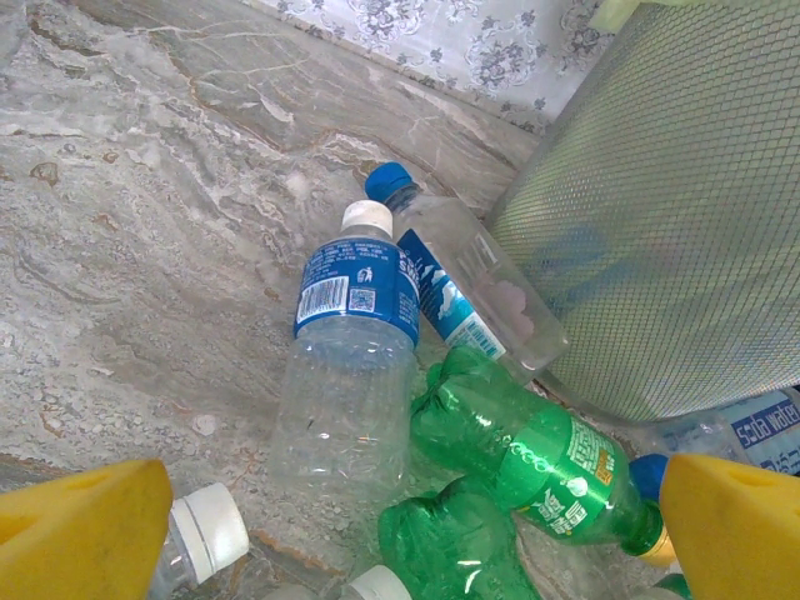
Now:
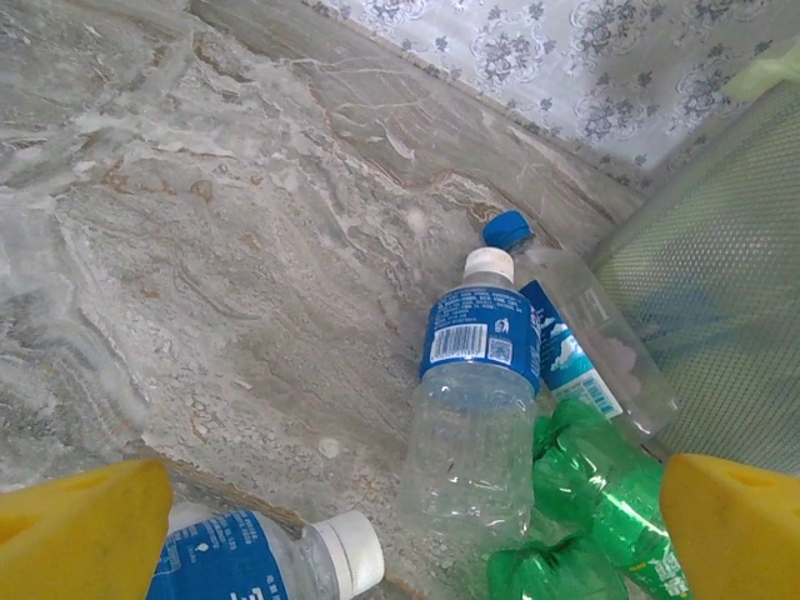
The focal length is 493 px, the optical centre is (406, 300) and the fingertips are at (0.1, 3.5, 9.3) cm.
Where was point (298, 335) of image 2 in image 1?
[165, 314]
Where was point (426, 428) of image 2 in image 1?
[292, 389]
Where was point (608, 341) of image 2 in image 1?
[499, 285]
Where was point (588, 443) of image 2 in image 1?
[469, 386]
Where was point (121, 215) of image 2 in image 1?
out of view
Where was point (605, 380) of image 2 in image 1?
[487, 322]
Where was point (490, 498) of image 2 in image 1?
[355, 449]
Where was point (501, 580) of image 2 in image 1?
[391, 533]
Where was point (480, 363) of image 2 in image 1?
[341, 315]
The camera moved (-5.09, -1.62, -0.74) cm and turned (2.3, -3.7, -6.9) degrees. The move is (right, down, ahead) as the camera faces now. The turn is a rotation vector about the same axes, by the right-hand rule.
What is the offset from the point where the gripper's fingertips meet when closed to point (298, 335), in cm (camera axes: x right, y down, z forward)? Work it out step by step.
In image 1: (165, 314)
Lens distortion: small
Without the rotation = (165, 314) rotated by (-2.3, 3.7, 6.9) degrees = (202, 307)
Parallax in x = 202 − 298 = -96 px
Pixels from centre = 202 − 406 = -204 px
Depth = (focal length × move right − pixels from centre × move ahead) ÷ parallax = (493 × (-5.09) − (-204) × (-0.74)) ÷ (-96) = (-2509.37 − 150.96) ÷ (-96) = -2660.33 ÷ (-96) = 27.7 cm
Right of the camera = (x − centre x) × depth ÷ focal length = (298 − 406) × 27.7 ÷ 493 = -6.1 cm
Down from the camera = (y − centre y) × depth ÷ focal length = (335 − 300) × 27.7 ÷ 493 = 2.0 cm
From the fingertips = (right, down, depth) − fingertips = (-6.1, 2.0, 27.7) − (0.1, 3.5, 9.3) = (-6.2, -1.5, 18.4) cm
Would the fingertips close on that exact spot? no
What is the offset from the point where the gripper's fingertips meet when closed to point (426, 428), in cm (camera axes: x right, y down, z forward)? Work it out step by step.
In image 1: (292, 389)
Lens distortion: small
Without the rotation = (292, 389) rotated by (-2.3, 3.7, 6.9) degrees = (313, 396)
Parallax in x = 313 − 426 = -113 px
Pixels from centre = 313 − 406 = -93 px
Depth = (focal length × move right − pixels from centre × move ahead) ÷ parallax = (493 × (-5.09) − (-93) × (-0.74)) ÷ (-113) = (-2509.37 − 68.82) ÷ (-113) = -2578.19 ÷ (-113) = 22.8 cm
Right of the camera = (x − centre x) × depth ÷ focal length = (426 − 406) × 22.8 ÷ 493 = 0.9 cm
Down from the camera = (y − centre y) × depth ÷ focal length = (428 − 300) × 22.8 ÷ 493 = 5.9 cm
From the fingertips = (right, down, depth) − fingertips = (0.9, 5.9, 22.8) − (0.1, 3.5, 9.3) = (0.8, 2.4, 13.5) cm
Would the fingertips close on that exact spot? no
